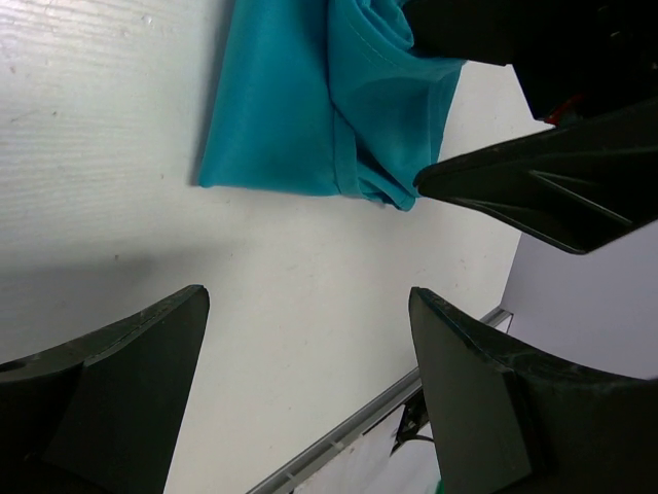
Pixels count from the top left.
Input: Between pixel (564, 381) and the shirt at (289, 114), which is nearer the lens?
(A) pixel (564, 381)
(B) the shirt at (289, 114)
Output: (A)
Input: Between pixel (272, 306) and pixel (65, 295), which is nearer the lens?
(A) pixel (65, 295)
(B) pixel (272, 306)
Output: (A)
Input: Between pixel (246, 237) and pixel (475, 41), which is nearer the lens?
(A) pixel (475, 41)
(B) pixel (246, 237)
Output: (A)
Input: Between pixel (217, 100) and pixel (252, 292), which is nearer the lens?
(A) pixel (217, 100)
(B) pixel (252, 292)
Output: (A)
